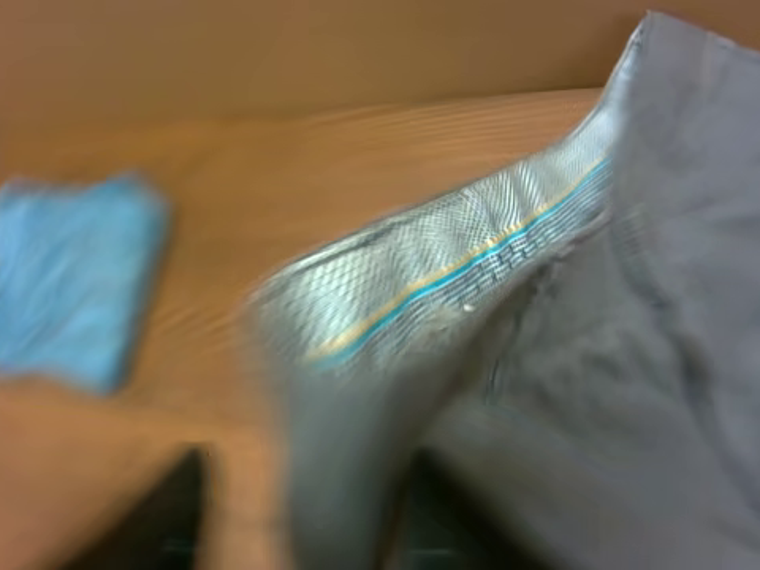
whats the distance gripper tips -> the grey fabric seen at (x=623, y=418)
Measure in centimeters.
39.6
